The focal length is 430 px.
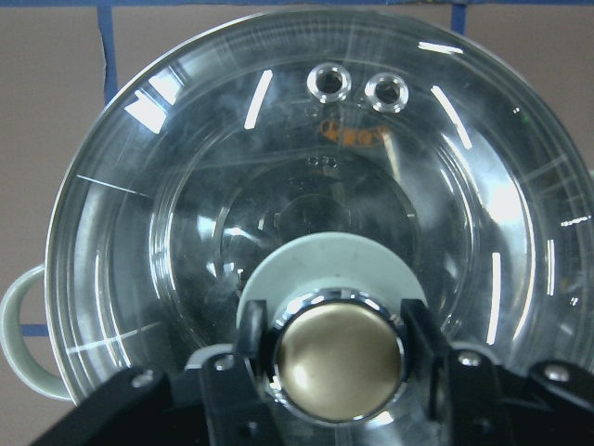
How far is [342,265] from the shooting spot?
0.492ft

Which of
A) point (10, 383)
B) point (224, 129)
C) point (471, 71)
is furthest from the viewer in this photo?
point (10, 383)

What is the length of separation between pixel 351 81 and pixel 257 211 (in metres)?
0.091

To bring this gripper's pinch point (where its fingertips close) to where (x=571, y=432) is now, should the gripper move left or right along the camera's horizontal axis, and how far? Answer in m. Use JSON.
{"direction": "right", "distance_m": 0.046}

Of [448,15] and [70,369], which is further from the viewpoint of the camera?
[448,15]

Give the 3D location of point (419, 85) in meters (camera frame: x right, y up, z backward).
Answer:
(0.052, 0.061, -0.197)

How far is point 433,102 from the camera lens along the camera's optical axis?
0.651ft

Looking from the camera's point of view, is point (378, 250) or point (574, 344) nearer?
point (378, 250)

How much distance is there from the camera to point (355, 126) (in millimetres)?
215

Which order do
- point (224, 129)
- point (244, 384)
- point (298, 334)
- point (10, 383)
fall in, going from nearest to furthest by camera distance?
point (244, 384), point (298, 334), point (224, 129), point (10, 383)

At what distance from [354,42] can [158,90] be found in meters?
0.089

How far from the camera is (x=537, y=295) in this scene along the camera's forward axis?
19.7cm

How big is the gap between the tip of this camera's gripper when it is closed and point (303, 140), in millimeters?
103

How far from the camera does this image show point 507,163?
0.195 metres

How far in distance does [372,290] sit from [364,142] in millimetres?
99

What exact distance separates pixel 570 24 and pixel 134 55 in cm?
30.1

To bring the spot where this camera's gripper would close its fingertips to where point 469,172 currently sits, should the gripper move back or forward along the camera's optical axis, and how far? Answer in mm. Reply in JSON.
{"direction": "forward", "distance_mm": 47}

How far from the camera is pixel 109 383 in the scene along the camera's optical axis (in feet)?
0.340

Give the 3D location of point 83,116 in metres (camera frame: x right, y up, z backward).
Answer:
(-0.155, 0.074, -0.305)

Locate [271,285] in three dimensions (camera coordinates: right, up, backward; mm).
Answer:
(-12, -22, -151)

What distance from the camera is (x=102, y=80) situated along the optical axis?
0.987 ft

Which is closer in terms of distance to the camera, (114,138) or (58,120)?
(114,138)

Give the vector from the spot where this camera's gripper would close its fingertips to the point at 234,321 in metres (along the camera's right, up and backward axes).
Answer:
(-0.050, -0.016, -0.078)

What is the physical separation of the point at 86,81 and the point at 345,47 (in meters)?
0.202

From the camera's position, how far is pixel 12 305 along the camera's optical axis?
0.667ft

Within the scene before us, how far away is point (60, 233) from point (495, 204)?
19.4cm

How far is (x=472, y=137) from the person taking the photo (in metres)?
0.198
